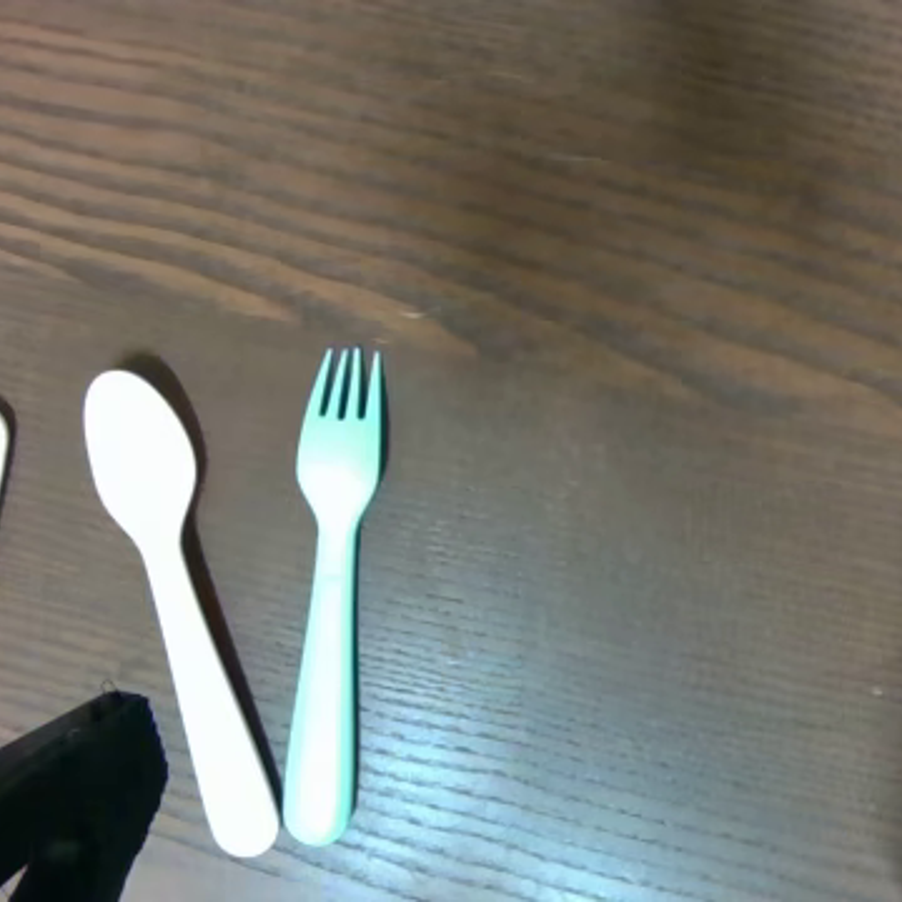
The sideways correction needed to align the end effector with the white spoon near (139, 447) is one hundred twenty-three millimetres to the left.
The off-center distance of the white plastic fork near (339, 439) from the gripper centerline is fifty-nine millimetres to the left.
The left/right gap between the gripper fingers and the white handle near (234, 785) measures ninety-four millimetres to the left.
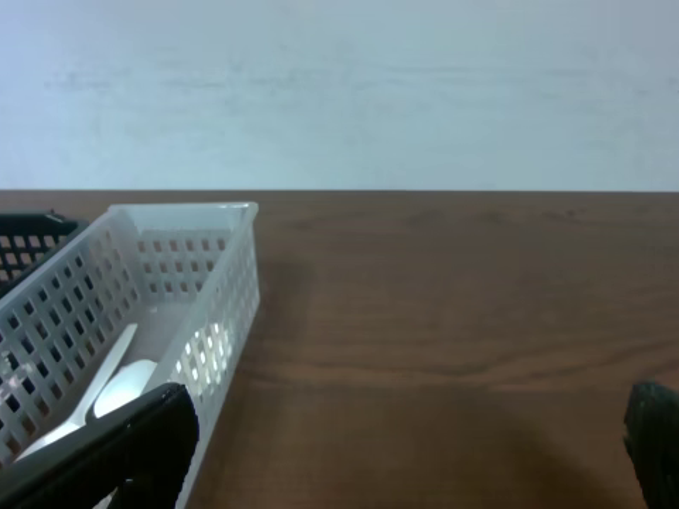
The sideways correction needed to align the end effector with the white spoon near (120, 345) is two hundred twenty millimetres to the left.
